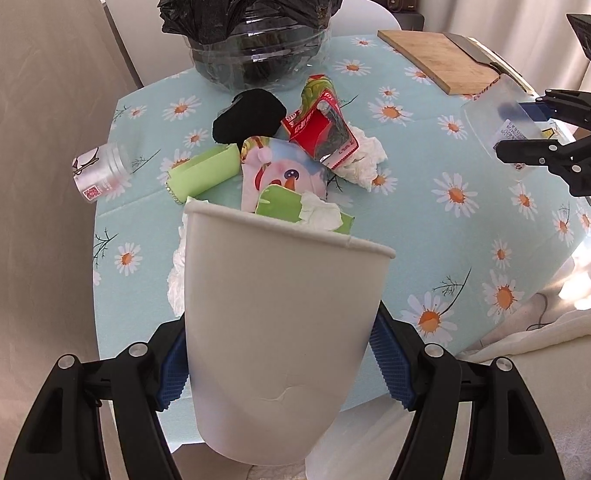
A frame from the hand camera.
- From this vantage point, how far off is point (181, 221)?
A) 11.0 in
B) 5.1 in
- A) 11.0 in
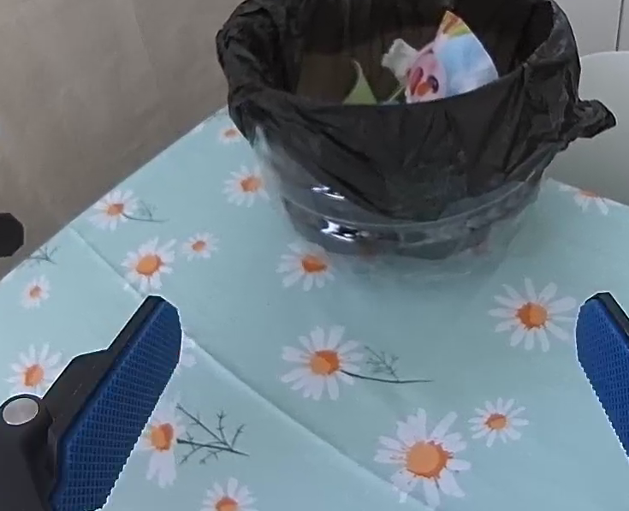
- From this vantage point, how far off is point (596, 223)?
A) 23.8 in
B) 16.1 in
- B) 16.1 in
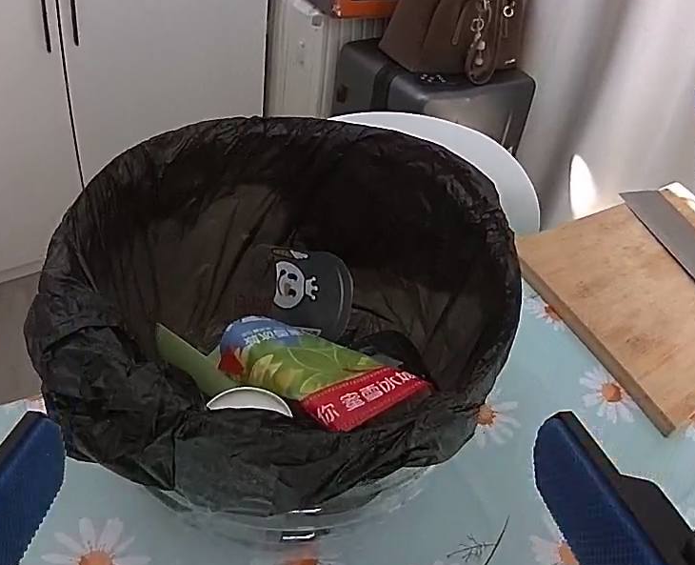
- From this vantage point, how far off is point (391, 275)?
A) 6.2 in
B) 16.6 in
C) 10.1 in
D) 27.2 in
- B) 16.6 in
